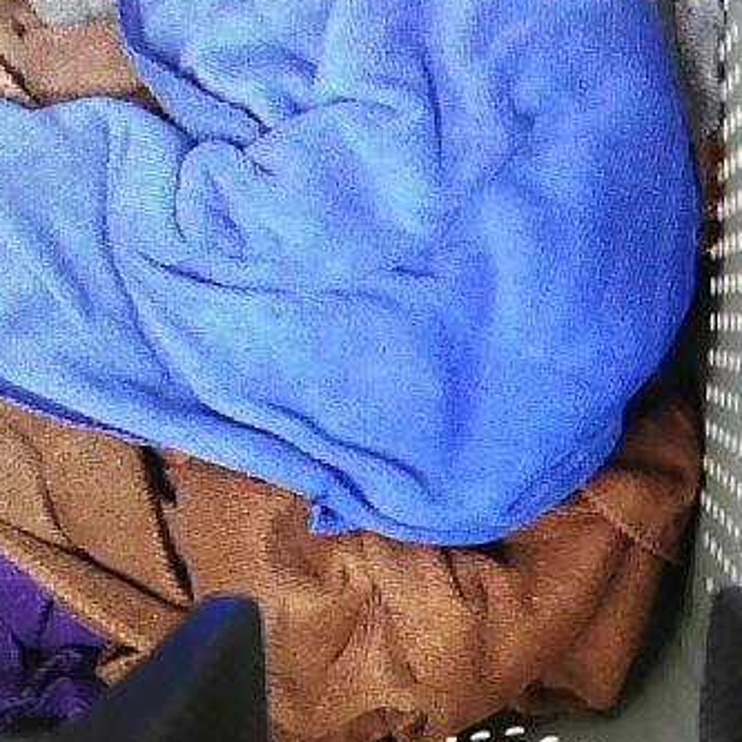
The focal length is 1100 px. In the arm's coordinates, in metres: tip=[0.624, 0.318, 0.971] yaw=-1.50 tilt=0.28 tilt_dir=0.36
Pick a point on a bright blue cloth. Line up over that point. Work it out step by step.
Bright blue cloth: pixel (382, 277)
Spot straight below the gripper: (519, 441)
Gap right in the picture: about -0.037 m
Gap up in the picture: about 0.044 m
Picture right, in the arm's axes = (cos(yaw), sin(yaw)) = (cos(-1.50), sin(-1.50)) = (0.071, -0.997)
Picture up, in the arm's axes = (-sin(yaw), cos(yaw)) = (0.997, 0.071)
Move = gap right * picture right + gap up * picture up = -0.037 * (0.071, -0.997) + 0.044 * (0.997, 0.071) = (0.041, 0.040) m
Goal = tip + move = (0.624, 0.318) + (0.041, 0.040) = (0.665, 0.358) m
Distance to move = sqrt(0.041^2 + 0.040^2) = 0.057 m
Already lined up (within 0.02 m)? 0.057 >= 0.02, so no
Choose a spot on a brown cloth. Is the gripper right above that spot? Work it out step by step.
Brown cloth: pixel (402, 642)
Spot straight below the gripper: (519, 441)
Gap right in the picture: about -0.029 m
Gap up in the picture: about -0.053 m
Picture right, in the arm's axes = (cos(yaw), sin(yaw)) = (cos(-1.50), sin(-1.50)) = (0.071, -0.997)
Picture up, in the arm's axes = (-sin(yaw), cos(yaw)) = (0.997, 0.071)
Move = gap right * picture right + gap up * picture up = -0.029 * (0.071, -0.997) + (-0.053) * (0.997, 0.071) = (-0.055, 0.025) m
Goal = tip + move = (0.624, 0.318) + (-0.055, 0.025) = (0.569, 0.343) m
Distance to move = sqrt((-0.055)^2 + 0.025^2) = 0.060 m
Lined up (within 0.02 m)? 0.060 >= 0.02, so no
